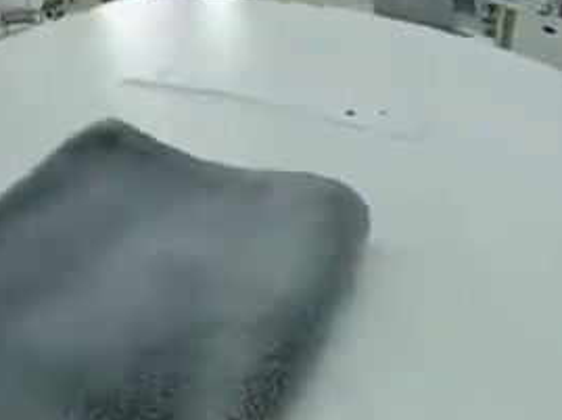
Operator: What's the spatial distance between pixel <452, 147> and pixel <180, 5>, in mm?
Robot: 696 mm
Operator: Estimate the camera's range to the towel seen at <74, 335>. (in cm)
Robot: 14.7 cm
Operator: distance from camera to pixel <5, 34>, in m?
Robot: 2.397 m
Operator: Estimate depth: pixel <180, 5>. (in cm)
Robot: 83.3 cm
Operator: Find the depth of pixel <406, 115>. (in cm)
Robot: 39.0 cm
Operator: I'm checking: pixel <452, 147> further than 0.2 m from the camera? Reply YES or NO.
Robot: YES
